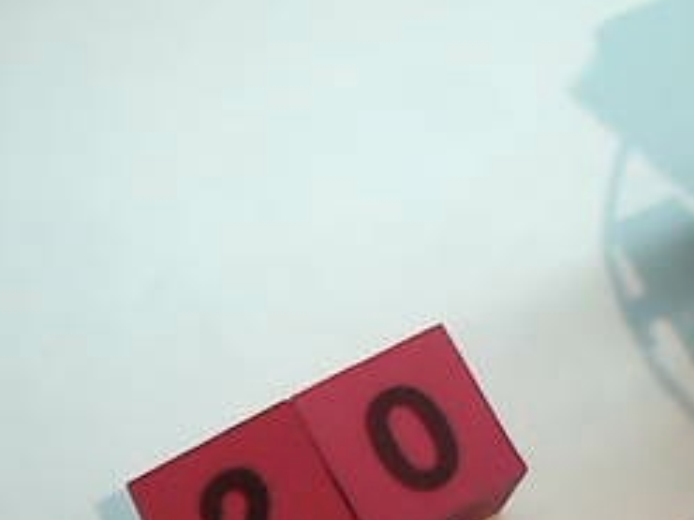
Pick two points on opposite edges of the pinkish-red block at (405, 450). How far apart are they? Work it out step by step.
True size ≈ 4.9 cm
Endpoints: (337, 485), (491, 408)
Apparent size = sqrt((491 - 337)^2 + (485 - 408)^2) = 172 px
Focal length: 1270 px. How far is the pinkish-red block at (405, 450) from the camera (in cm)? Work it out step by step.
Depth = focal length * true size / apparent size = 1270 * 4.9 / 172 = 36.2 cm
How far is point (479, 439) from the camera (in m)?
0.36
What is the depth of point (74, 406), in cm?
40.9
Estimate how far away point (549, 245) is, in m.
0.45
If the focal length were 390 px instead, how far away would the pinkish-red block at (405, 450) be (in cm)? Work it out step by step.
Depth = focal length * true size / apparent size = 390 * 4.9 / 172 = 11.1 cm
